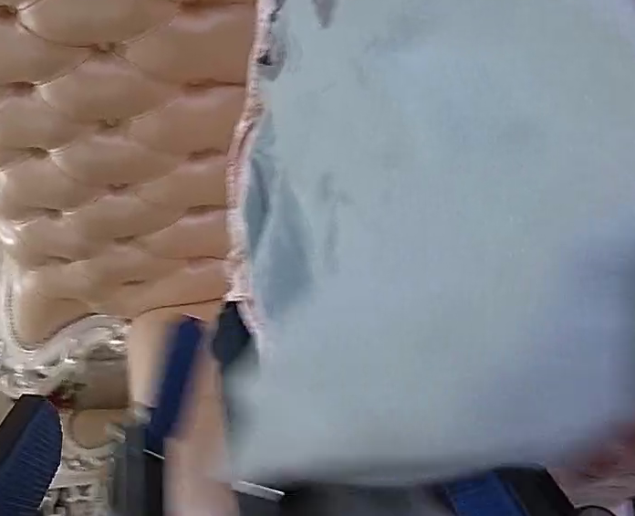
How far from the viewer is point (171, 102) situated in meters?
0.79

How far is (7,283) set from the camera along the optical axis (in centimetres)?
112.5

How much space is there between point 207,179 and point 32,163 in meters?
0.30

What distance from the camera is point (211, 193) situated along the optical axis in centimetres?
94.0

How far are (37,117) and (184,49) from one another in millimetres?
261

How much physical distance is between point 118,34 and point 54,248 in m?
0.48

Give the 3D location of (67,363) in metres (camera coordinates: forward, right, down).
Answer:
(1.183, -0.566, 0.247)

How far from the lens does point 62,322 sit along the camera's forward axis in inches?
45.13

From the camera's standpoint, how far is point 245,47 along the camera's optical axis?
73.6cm

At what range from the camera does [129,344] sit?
1.13m

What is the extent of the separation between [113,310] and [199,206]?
1.162ft

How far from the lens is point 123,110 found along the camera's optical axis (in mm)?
783

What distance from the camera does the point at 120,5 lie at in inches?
25.57

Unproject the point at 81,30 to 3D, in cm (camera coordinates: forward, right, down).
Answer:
(66.4, -31.0, -30.7)

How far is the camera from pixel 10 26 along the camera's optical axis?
644 millimetres

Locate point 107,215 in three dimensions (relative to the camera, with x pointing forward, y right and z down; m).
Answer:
(0.941, -0.369, -0.074)
